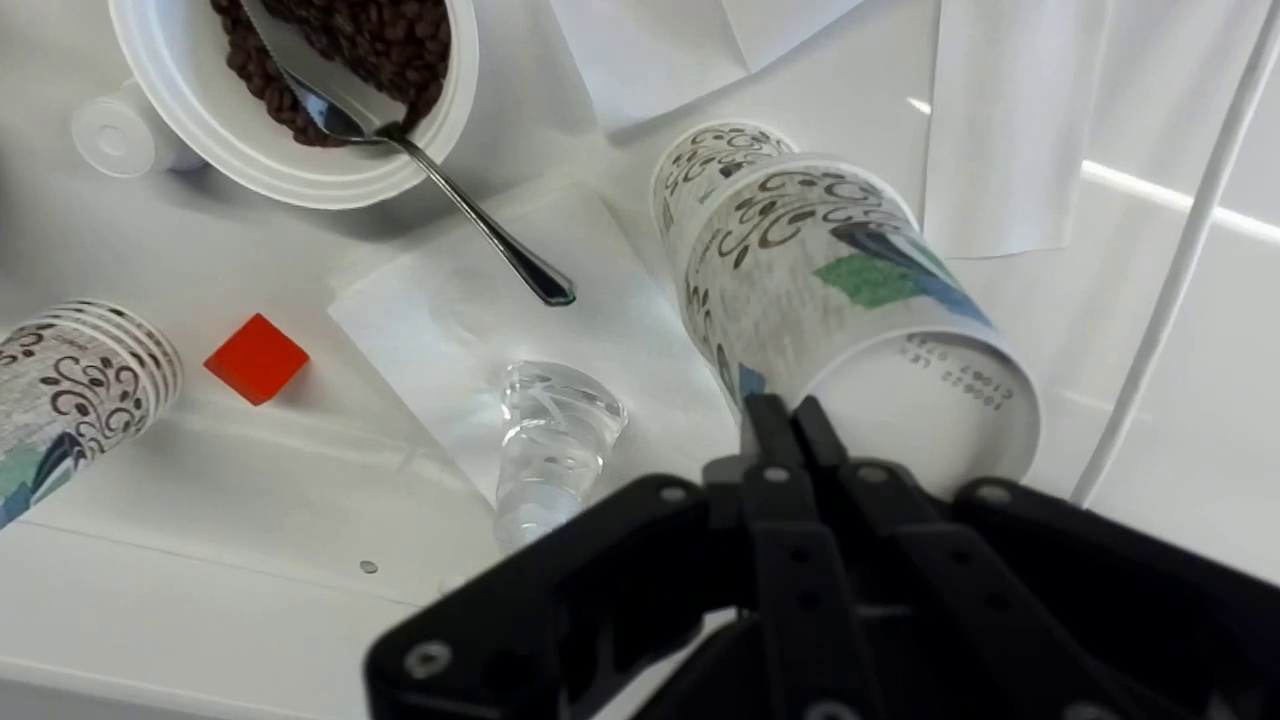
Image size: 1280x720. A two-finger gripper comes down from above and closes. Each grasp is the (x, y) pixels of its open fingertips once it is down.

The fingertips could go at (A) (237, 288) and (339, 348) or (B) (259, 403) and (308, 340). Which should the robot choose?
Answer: B

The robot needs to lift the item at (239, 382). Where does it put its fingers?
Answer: [[211, 324], [307, 387]]

